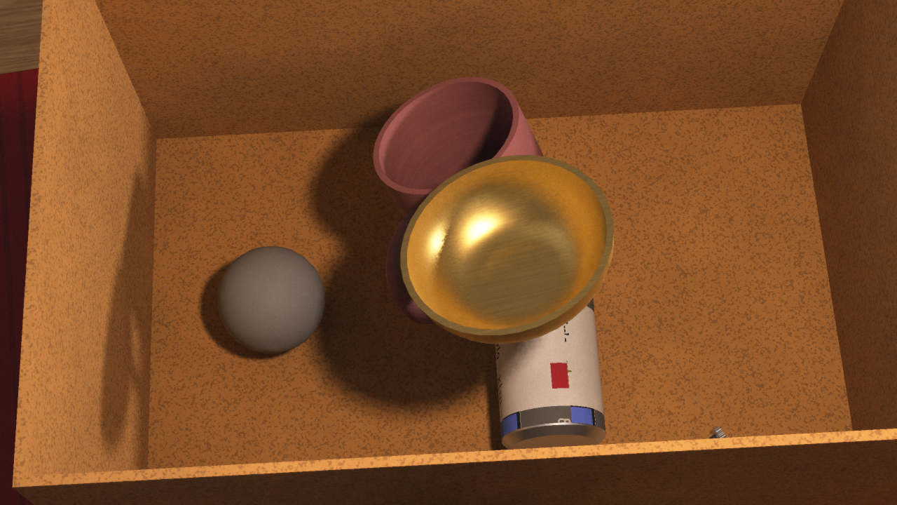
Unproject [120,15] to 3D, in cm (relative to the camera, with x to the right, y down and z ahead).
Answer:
(-16.2, -11.7, 73.3)

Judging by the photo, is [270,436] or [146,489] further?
[270,436]

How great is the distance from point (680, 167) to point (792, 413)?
0.153 metres

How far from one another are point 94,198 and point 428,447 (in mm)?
220

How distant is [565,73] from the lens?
0.810 metres

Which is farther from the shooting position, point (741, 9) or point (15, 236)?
point (15, 236)

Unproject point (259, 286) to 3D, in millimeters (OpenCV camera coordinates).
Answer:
(-97, 17, 760)

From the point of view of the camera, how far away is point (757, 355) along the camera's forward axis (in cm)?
79.9

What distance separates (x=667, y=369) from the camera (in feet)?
2.615

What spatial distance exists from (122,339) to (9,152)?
0.591 ft

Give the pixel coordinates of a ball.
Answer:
(271, 299)

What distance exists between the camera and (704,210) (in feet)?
2.730

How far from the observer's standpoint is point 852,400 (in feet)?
2.557

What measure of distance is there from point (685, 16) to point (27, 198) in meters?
0.382

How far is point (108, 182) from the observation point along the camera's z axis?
0.728 meters

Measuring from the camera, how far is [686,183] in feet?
2.752

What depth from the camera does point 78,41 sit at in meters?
0.683

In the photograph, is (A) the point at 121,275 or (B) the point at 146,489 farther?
(A) the point at 121,275
